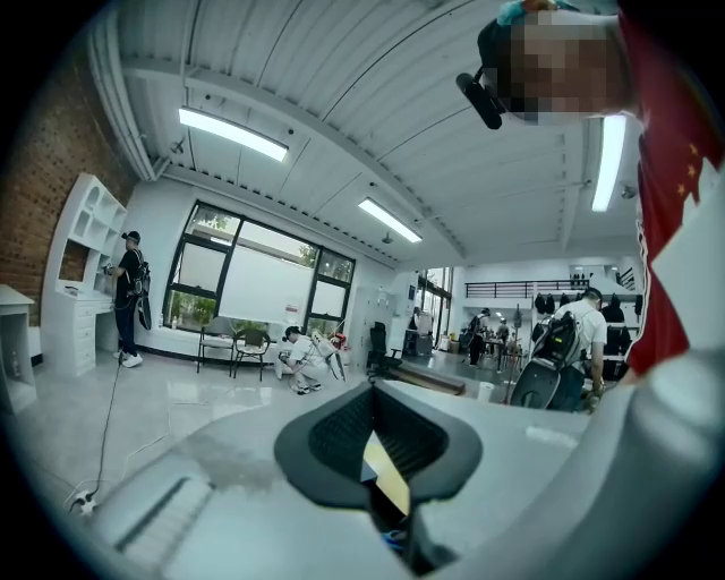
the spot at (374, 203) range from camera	1.9 m
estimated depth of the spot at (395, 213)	2.5 m
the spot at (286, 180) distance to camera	2.1 m
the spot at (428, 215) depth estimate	2.3 m
